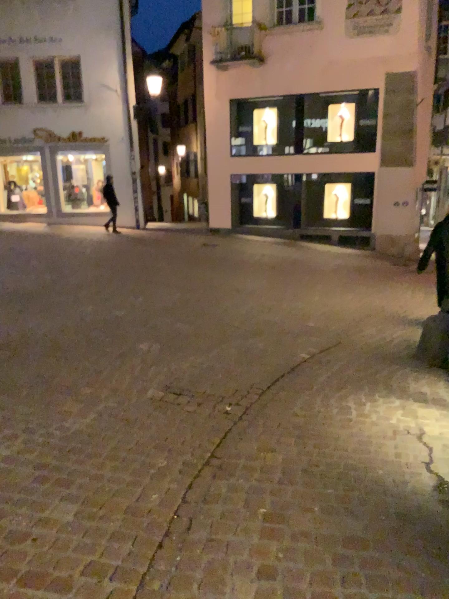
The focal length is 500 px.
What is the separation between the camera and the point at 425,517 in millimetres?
2102

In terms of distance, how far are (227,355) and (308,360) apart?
2.37 feet

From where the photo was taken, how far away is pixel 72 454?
2582mm

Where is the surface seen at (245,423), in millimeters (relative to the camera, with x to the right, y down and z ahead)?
(136, 803, 3088)

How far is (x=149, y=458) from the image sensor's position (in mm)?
2590

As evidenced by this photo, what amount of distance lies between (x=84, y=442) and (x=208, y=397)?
1.01 m

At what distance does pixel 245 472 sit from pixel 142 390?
1250mm

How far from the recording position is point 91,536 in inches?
77.6

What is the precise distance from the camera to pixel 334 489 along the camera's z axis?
2320 mm

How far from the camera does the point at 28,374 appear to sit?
369cm

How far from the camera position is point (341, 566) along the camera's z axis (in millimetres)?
1805

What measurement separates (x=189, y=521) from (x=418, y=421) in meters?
1.70

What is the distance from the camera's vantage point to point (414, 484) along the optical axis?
2.36 metres

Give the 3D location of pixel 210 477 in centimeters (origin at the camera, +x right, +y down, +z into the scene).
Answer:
(-6, 89, 244)

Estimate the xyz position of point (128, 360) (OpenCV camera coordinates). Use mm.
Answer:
(-779, 553, 4117)

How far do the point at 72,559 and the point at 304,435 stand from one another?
149cm

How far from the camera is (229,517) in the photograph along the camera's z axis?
6.94ft
